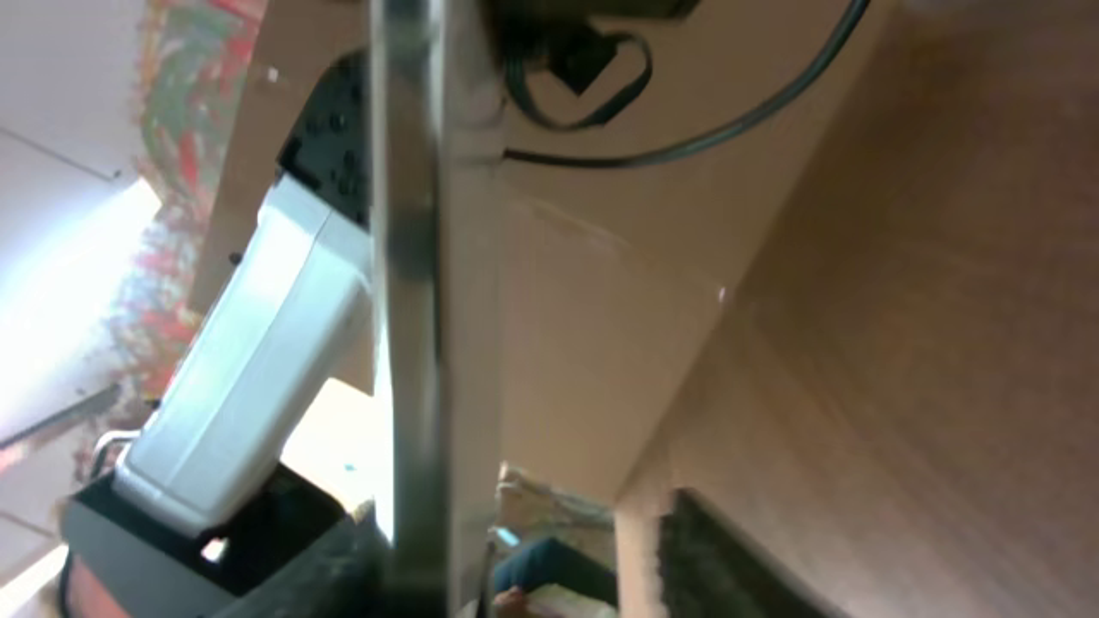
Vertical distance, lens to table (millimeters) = 272
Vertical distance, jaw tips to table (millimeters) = 253
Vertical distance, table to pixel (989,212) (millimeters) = 0
